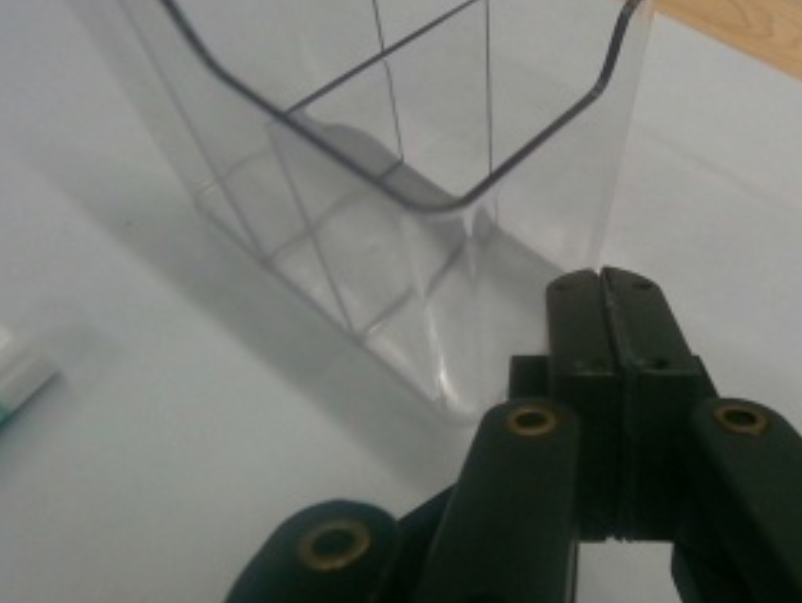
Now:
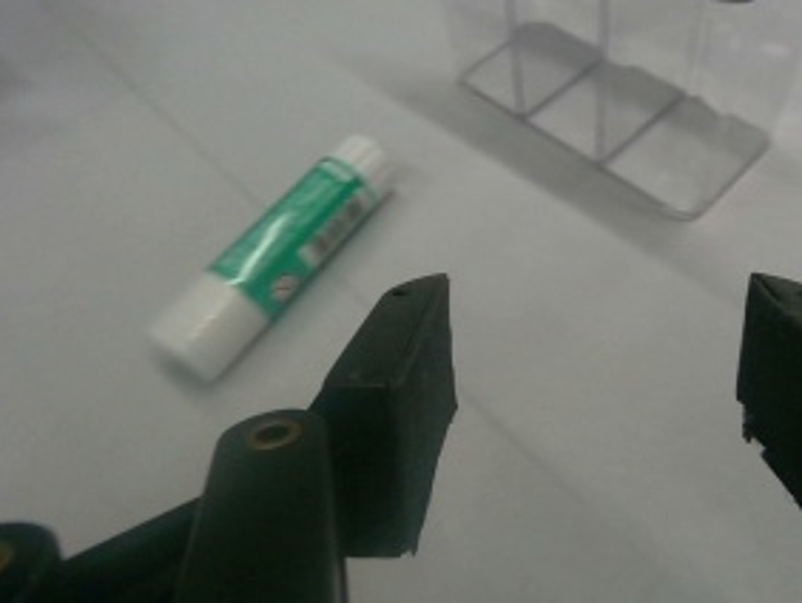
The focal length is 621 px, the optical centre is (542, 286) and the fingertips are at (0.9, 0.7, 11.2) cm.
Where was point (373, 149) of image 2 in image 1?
out of view
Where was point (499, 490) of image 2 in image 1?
out of view
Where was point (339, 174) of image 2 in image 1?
out of view
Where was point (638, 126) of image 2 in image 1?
[401, 294]
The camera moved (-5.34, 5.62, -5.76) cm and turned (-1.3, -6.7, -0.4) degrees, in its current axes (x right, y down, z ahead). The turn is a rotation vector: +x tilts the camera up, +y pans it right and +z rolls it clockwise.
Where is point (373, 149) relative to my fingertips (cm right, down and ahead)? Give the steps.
Same point in image 1: out of view, so can't triangulate
Depth by eye ~ 21.9 cm
Right of the camera = (x - centre x) * depth / focal length = (373 - 542) * 21.9 / 621 = -6.0 cm
Down from the camera = (y - centre y) * depth / focal length = (149 - 286) * 21.9 / 621 = -4.8 cm
Offset = (right, down, depth) - fingertips = (-6.0, -4.8, 21.9) - (0.9, 0.7, 11.2) = (-6.9, -5.5, 10.7) cm
Would closing now pinch that exact spot? no
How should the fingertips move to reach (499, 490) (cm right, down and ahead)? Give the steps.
Same point in image 1: out of view, so can't triangulate
Depth by eye ~ 17.5 cm
Right of the camera = (x - centre x) * depth / focal length = (499 - 542) * 17.5 / 621 = -1.2 cm
Down from the camera = (y - centre y) * depth / focal length = (490 - 286) * 17.5 / 621 = 5.7 cm
Offset = (right, down, depth) - fingertips = (-1.2, 5.7, 17.5) - (0.9, 0.7, 11.2) = (-2.1, 5.0, 6.3) cm
Would closing now pinch that exact spot? no
